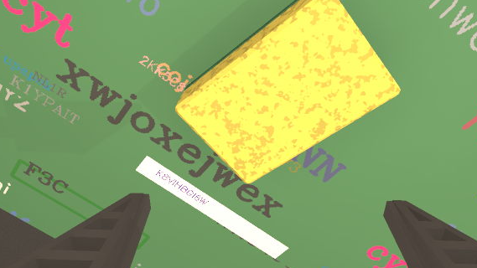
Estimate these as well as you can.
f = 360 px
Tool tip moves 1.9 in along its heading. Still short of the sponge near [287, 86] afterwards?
Yes
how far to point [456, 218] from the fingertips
7.1 in
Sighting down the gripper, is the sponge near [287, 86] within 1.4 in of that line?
Yes
